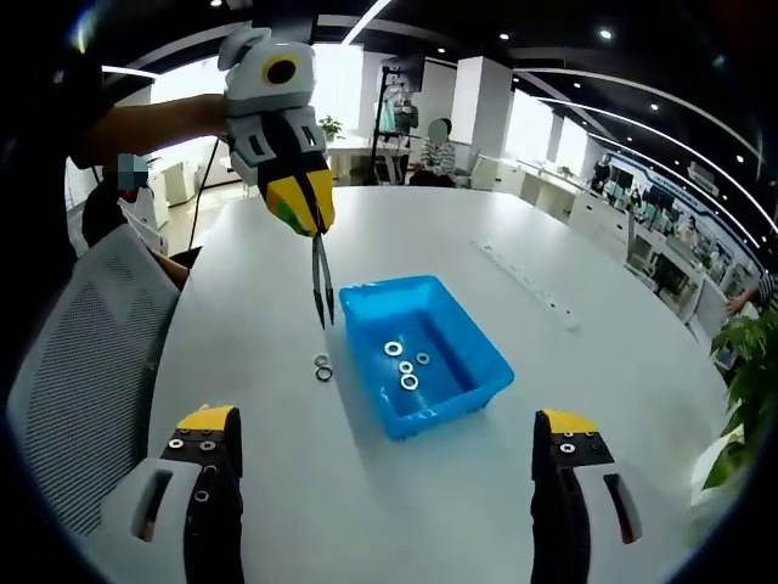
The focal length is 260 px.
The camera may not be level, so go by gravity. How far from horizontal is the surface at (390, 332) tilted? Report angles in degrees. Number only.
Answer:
0
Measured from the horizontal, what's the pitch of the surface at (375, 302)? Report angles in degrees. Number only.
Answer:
83
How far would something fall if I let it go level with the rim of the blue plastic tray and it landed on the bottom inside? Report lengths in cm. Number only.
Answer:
5.1
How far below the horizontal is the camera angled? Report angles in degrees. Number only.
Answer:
37
